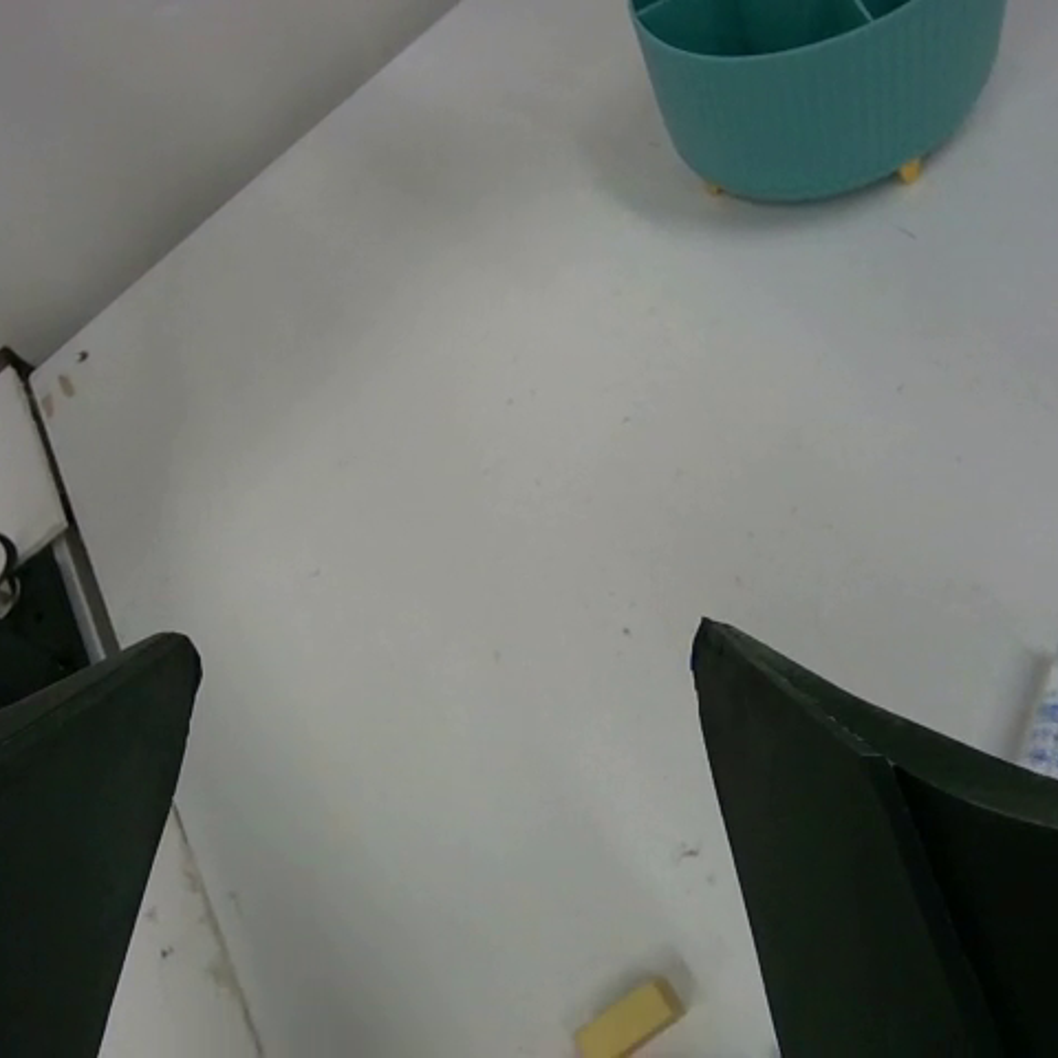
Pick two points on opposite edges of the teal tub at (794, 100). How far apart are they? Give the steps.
Real size ≈ 13.1 cm
Opposite edges: (657, 100), (975, 100)
Size in the image = 975 - 657 = 318 px
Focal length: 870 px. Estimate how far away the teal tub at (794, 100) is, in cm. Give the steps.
Distance from the camera = focal length * real size / size in the image = 870 * 13.1 / 318 = 35.8 cm
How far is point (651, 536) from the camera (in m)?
0.37
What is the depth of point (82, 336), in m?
0.63
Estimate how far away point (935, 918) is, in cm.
7.2
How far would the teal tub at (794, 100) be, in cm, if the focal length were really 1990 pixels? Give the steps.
Distance from the camera = focal length * real size / size in the image = 1990 * 13.1 / 318 = 82.0 cm
